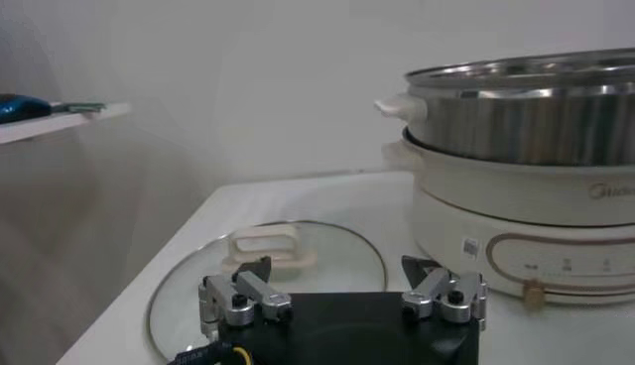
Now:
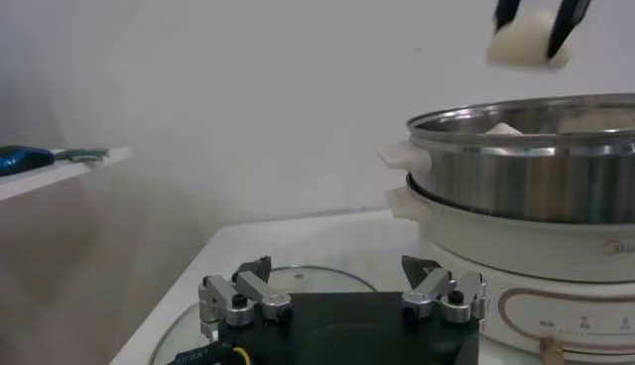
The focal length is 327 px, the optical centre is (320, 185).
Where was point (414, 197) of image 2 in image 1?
[409, 149]
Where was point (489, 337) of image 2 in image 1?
hidden
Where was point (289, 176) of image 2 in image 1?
[287, 135]
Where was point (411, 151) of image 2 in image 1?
[408, 100]
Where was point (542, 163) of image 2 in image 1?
[538, 105]
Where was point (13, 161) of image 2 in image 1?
[10, 109]
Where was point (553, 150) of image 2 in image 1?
[550, 91]
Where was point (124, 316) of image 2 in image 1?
[126, 272]
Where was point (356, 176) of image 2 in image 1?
[355, 137]
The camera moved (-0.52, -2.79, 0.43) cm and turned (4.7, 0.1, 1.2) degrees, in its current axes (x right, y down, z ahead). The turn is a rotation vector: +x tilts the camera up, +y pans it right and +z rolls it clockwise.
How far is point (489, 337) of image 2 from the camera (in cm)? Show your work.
Match in image 1: hidden, so can't triangulate
Depth ~ 33.3 cm
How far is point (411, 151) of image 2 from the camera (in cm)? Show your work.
Match in image 1: (408, 100)
Lens distortion: small
Corrected for the turn = (408, 100) rotated by (-4.7, -0.1, -1.2) degrees = (404, 126)
Disparity in y = 126 - 151 = -25 px
Pixels from centre = 126 - 185 = -59 px
Depth = (focal length * move down - pixels from centre * move ahead) / disparity = (327 * (-2.79) - (-59) * 0.43) / (-25) = (-912.33 - (-25.37)) / (-25) = -886.96 / (-25) = 35.5 cm
